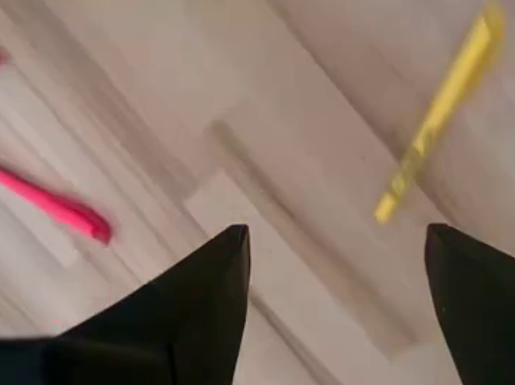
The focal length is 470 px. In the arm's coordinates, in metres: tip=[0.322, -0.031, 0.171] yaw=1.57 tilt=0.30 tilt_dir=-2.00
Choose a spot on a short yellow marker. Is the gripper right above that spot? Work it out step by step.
Short yellow marker: pixel (441, 112)
Where the gripper would land: (399, 132)
Offset right in the picture ≈ 0.023 m
Offset up in the picture ≈ 0.013 m
Picture right, in the arm's axes = (cos(yaw), sin(yaw)) = (cos(1.57), sin(1.57)) = (0.001, 1.000)
Picture up, in the arm's axes = (-sin(yaw), cos(yaw)) = (-1.000, 0.001)
Move = offset right · picture right + offset up · picture up = 0.023 · (0.001, 1.000) + 0.013 · (-1.000, 0.001) = (-0.013, 0.023) m
Goal = tip + move = (0.322, -0.031) + (-0.013, 0.023) = (0.309, -0.008) m
Length of the move = √((-0.013)² + 0.023²) = 0.026 m
Lined up (within 0.02 m)? 0.026 ≥ 0.02, so no
